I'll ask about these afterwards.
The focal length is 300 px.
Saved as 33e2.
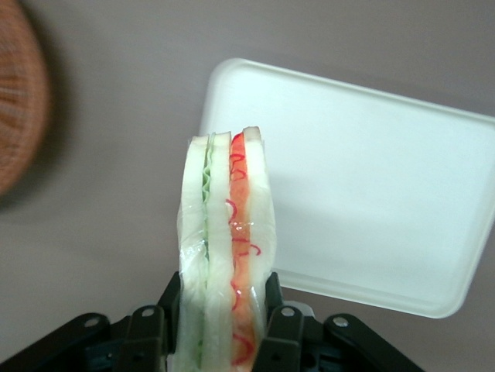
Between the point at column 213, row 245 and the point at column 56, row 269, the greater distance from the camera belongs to the point at column 56, row 269.
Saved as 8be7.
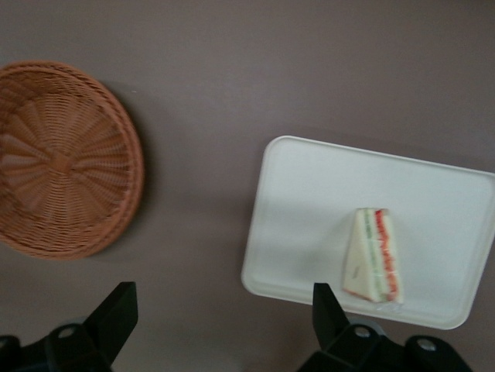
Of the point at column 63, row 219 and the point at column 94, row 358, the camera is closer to the point at column 94, row 358.
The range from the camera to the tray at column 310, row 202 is 48.0 centimeters.
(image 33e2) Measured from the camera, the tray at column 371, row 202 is 38.1 centimeters away.
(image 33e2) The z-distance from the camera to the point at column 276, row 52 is 35.5 centimeters.
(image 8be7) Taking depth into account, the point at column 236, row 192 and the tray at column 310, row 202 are 11.9 centimeters apart.
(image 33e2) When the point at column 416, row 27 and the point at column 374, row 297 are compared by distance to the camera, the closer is the point at column 416, row 27.
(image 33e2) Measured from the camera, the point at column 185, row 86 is 36.3 centimeters away.
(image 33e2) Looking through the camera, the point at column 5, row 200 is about 38.7 centimeters away.
